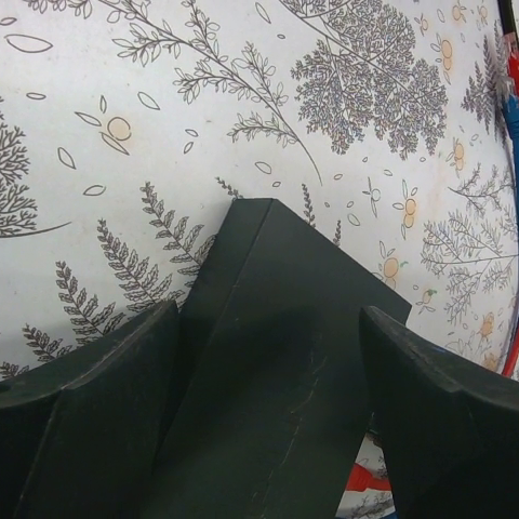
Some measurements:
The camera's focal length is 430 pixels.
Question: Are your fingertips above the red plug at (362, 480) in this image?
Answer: Yes.

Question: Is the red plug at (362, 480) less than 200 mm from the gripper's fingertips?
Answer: Yes.

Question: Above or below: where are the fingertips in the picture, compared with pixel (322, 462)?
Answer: Above.

